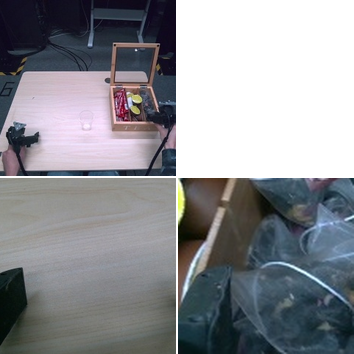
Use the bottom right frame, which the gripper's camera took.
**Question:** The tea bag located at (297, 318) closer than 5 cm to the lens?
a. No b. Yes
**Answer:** a. No

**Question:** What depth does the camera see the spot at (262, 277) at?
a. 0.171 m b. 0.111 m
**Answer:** b. 0.111 m

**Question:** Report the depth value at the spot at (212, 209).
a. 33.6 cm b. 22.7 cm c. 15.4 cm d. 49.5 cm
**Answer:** c. 15.4 cm

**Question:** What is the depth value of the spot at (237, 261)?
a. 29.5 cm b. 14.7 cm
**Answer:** b. 14.7 cm

